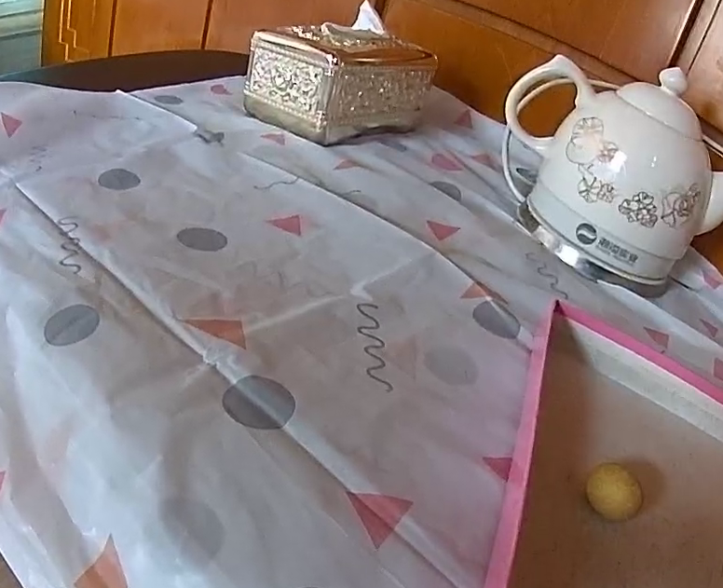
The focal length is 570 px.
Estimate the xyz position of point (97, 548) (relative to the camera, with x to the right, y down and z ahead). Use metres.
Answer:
(-0.097, 0.089, 0.178)

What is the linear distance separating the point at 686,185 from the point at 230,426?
0.394 m

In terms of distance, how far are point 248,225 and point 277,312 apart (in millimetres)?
96

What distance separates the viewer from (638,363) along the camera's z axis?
1.055 ft

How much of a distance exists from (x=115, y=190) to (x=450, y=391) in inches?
10.31

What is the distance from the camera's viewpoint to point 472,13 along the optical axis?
2.111 feet

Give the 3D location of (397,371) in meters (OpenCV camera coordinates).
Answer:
(0.018, 0.038, 0.280)

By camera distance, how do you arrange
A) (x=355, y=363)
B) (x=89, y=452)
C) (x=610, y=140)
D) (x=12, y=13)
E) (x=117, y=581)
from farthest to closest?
1. (x=12, y=13)
2. (x=610, y=140)
3. (x=355, y=363)
4. (x=89, y=452)
5. (x=117, y=581)

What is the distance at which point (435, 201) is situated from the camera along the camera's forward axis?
1.528 ft

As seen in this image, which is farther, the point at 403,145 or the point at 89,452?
the point at 403,145

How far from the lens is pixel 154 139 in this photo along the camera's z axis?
18.00 inches

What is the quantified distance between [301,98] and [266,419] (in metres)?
0.375

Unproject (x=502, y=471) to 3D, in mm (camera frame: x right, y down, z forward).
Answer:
(64, 76, 240)

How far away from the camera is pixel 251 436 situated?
21.7 cm

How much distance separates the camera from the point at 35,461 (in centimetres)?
19.8

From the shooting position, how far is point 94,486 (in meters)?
0.191

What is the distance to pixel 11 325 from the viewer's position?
24.3 cm

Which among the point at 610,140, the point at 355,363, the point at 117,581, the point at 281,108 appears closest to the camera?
the point at 117,581

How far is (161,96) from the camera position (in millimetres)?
571

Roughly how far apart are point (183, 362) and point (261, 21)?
789 mm

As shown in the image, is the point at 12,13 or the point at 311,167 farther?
the point at 12,13

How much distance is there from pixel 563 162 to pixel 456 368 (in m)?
0.250

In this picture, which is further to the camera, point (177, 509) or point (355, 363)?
point (355, 363)
